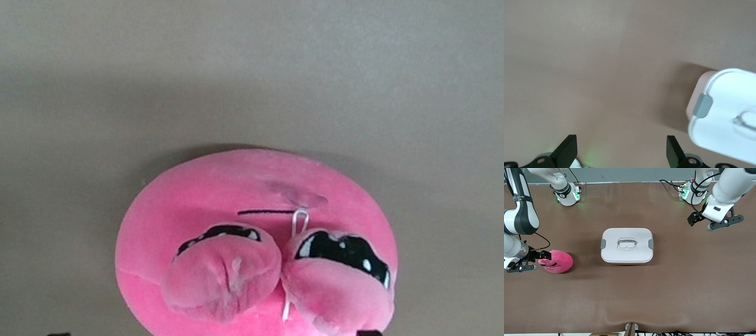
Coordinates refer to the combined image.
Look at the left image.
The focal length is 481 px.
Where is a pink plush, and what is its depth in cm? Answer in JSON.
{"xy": [261, 270], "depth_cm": 20.5}
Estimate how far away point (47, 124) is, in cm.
38.0
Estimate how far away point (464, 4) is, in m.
0.353
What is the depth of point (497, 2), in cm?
35.2
